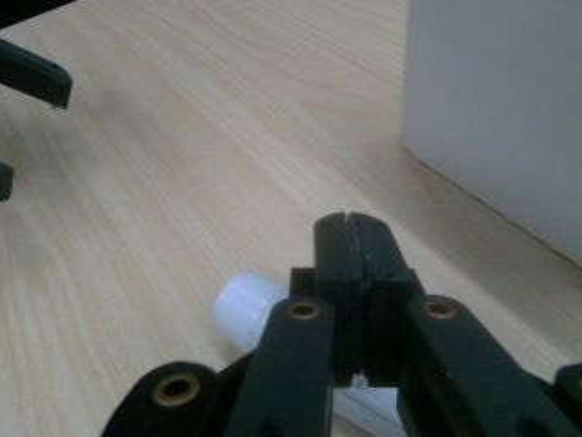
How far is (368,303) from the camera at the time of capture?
0.077 meters

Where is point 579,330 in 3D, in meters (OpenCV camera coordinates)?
(0.114, 0.044, 0.149)

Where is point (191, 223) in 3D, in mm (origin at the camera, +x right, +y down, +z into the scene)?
(-51, 2, 206)

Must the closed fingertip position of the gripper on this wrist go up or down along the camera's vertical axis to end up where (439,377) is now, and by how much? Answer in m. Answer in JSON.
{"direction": "down", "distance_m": 0.017}

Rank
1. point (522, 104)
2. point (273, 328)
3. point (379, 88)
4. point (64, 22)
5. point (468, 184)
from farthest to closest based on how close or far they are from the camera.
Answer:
1. point (64, 22)
2. point (379, 88)
3. point (468, 184)
4. point (522, 104)
5. point (273, 328)

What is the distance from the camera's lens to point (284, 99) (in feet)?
0.838

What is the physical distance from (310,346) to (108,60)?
0.321 metres

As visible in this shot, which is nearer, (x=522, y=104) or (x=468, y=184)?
(x=522, y=104)

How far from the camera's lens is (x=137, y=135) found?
25.3 centimetres

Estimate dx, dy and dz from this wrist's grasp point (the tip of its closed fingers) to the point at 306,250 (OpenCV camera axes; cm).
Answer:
(-0.7, 0.9, 7.6)

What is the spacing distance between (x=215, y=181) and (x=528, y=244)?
160 millimetres

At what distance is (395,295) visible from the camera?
7.5 cm

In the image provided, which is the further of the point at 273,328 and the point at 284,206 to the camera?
the point at 284,206

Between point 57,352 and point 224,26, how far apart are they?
0.863 ft

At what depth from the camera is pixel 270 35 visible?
0.304 m

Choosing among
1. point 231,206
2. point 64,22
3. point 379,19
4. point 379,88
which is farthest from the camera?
point 64,22

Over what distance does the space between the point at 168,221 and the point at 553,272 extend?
184 mm

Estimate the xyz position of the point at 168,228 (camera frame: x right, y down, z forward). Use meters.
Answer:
(-0.063, 0.005, 0.206)

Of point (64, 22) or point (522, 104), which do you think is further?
point (64, 22)

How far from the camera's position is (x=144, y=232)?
0.206 meters

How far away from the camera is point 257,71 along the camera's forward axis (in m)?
0.277

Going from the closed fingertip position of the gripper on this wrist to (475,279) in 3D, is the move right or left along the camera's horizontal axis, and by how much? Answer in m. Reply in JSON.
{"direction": "right", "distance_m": 0.066}

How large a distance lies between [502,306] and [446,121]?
0.279 feet

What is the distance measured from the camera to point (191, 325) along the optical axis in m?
0.173

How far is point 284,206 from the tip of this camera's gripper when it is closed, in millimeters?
95

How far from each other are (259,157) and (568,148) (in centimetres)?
14.9

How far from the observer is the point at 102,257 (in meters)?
0.201
